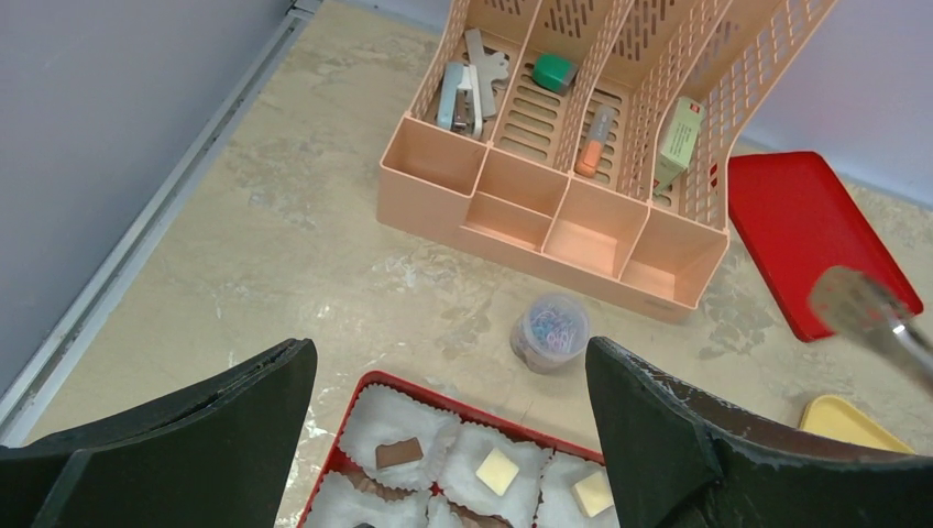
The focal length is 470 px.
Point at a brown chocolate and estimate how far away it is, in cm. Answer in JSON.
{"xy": [399, 453], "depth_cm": 35.9}
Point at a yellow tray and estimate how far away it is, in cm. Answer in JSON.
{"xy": [834, 420], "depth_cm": 47.5}
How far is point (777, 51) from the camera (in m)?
0.462
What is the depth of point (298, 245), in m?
0.445
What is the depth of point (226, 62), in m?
0.528
